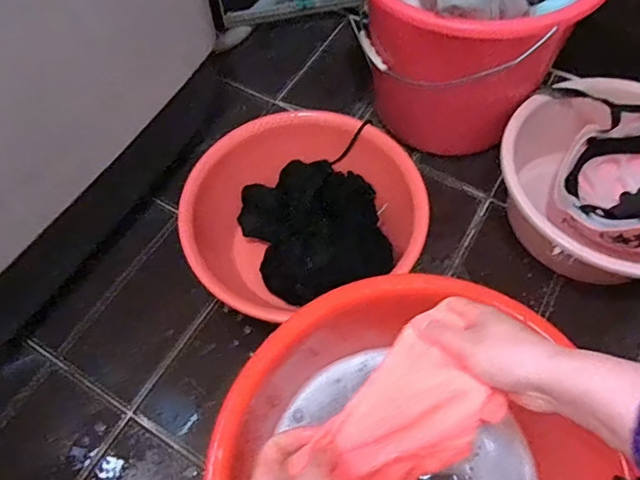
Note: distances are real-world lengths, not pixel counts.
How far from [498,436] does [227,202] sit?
0.523m

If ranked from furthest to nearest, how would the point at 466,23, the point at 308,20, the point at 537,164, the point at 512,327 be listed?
1. the point at 308,20
2. the point at 537,164
3. the point at 466,23
4. the point at 512,327

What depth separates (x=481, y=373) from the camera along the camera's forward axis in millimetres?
376

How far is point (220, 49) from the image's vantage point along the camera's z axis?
1.045 m

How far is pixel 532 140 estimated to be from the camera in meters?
0.903

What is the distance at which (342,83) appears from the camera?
1140mm

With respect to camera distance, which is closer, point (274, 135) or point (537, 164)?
point (274, 135)

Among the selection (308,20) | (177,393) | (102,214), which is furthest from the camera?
(308,20)

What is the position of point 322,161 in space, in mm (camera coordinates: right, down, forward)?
(4, -136, 853)

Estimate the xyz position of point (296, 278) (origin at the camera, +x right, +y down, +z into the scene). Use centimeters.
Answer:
(-3.5, 5.7, 73.1)

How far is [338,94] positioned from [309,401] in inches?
30.69

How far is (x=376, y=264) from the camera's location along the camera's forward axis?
0.731 meters

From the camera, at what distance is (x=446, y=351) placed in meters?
0.407

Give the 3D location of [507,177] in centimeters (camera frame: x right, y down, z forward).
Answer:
(27.9, -9.4, 73.4)

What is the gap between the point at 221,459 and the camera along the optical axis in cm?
41.1

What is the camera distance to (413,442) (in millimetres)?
404

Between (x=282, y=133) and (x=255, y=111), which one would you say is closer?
(x=282, y=133)

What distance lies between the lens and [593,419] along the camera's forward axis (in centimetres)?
32.4

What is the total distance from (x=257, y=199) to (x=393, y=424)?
0.502m

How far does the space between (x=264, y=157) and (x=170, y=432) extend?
0.449 meters

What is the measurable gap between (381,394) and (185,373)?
16.85 inches

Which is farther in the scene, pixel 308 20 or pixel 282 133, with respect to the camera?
pixel 308 20

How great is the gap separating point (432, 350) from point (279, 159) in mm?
506
